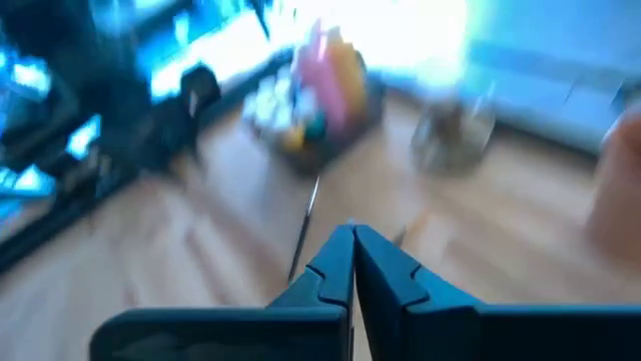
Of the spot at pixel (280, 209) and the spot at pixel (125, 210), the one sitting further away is the spot at pixel (125, 210).
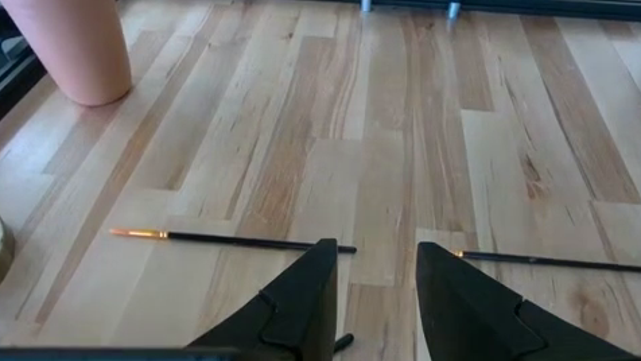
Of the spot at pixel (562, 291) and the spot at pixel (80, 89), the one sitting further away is the spot at pixel (80, 89).
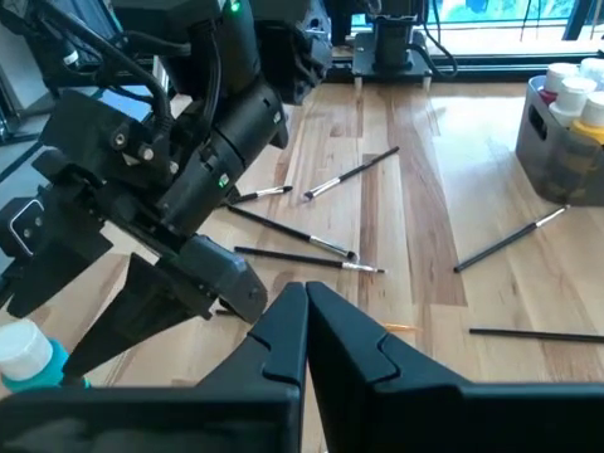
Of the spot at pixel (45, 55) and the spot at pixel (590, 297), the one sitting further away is the spot at pixel (45, 55).
